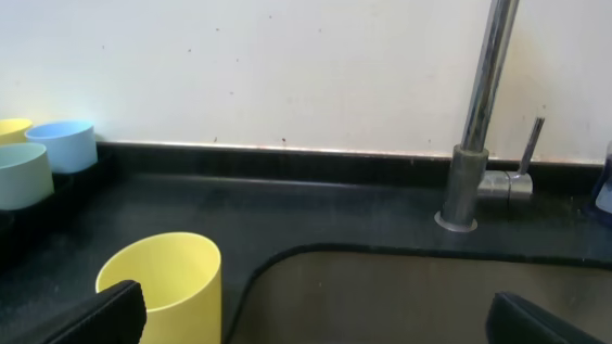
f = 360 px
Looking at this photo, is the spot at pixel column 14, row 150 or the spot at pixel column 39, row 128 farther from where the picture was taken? the spot at pixel column 39, row 128
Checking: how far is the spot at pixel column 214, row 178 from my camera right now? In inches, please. 20.3 inches
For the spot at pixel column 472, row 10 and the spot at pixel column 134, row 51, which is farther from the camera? the spot at pixel column 134, row 51
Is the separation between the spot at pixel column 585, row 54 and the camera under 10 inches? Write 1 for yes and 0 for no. 0
